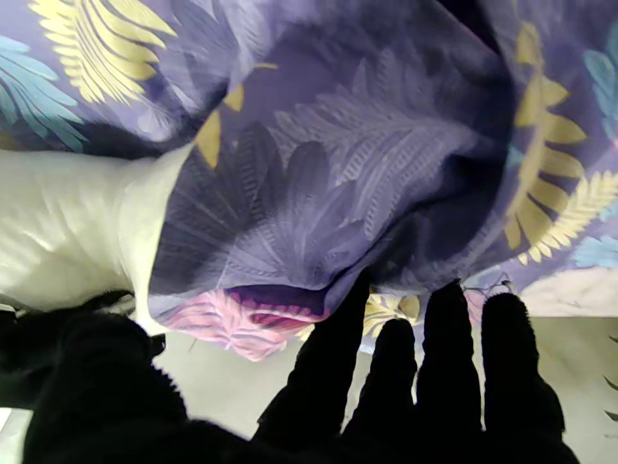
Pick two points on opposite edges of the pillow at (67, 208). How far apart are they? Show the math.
Actual size: about 9.4 cm
Edge pixels: (60, 308), (72, 153)
Size in pixels = sqrt((72 - 60)^2 + (308 - 153)^2) = 155 px
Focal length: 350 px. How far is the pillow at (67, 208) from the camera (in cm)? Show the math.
Distance from the camera = focal length * actual size / size in pixels = 350 * 9.4 / 155 = 21.2 cm
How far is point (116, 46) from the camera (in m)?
0.16
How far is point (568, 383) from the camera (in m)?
0.64
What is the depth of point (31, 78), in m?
0.18
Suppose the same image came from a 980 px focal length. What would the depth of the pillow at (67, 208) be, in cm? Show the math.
Distance from the camera = focal length * actual size / size in pixels = 980 * 9.4 / 155 = 59.4 cm
